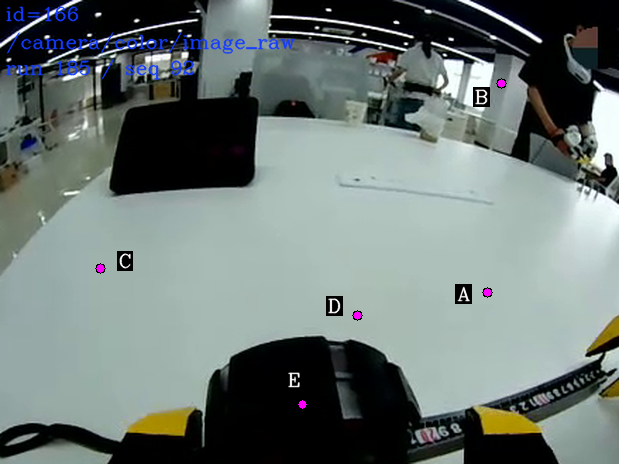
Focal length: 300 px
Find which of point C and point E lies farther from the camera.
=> Point C
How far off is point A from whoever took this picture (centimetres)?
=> 26.3 cm
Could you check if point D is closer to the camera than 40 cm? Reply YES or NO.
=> YES
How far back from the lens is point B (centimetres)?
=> 458.9 cm
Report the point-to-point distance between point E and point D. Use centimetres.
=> 15.6 cm
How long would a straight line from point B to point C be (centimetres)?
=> 666.1 cm
